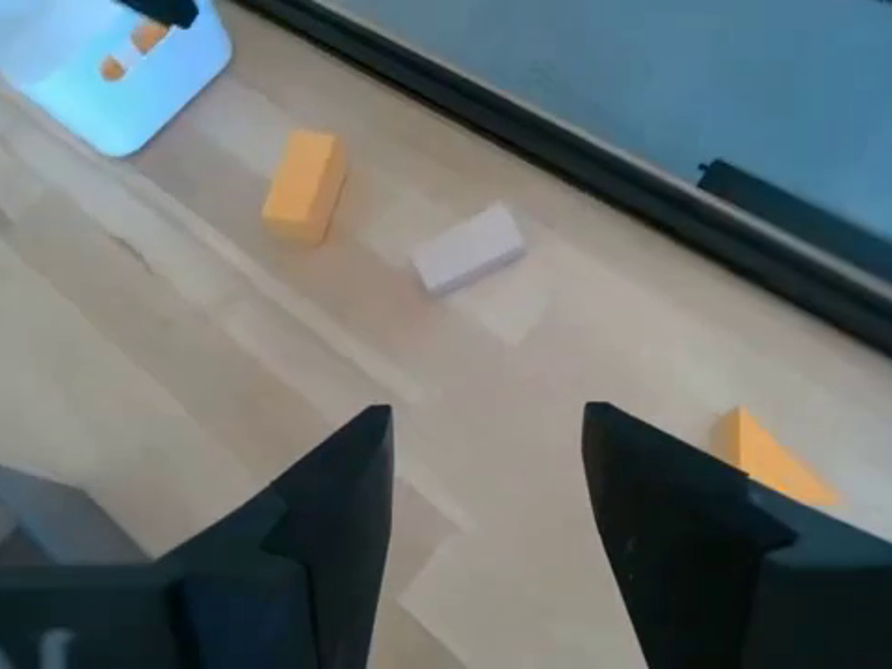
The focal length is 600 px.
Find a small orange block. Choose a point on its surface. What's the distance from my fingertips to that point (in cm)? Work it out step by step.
Where the fingertips would meet: pixel (492, 436), depth: about 10.9 cm
Small orange block: pixel (311, 175), depth: about 35.7 cm
Ahead = object depth - fingertip depth = 35.7 - 10.9 = 24.8 cm
Right of the fingertips: about -8.4 cm
Down from the fingertips: about -11.4 cm
Distance = sqrt(ahead^2 + right^2 + down^2) = sqrt(24.8^2 + (-8.4)^2 + (-11.4)^2) = 28.6 cm
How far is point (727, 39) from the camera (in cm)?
132.6
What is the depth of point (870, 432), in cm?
28.5
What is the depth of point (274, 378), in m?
0.345
